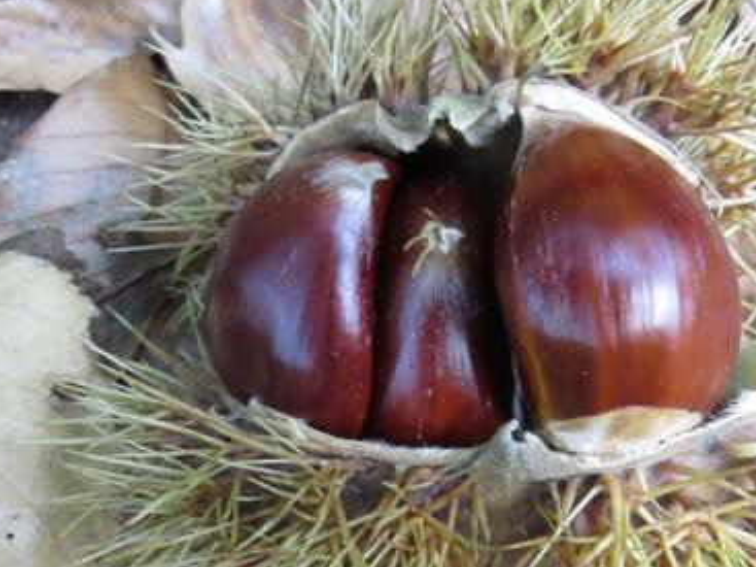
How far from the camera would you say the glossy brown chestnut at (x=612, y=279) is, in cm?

14.9cm

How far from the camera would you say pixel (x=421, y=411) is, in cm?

15.7cm

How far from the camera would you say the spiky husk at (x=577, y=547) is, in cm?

15.9cm

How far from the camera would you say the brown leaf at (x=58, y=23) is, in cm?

20.8cm

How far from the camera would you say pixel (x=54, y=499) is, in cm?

17.7cm

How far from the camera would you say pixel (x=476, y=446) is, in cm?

15.9cm

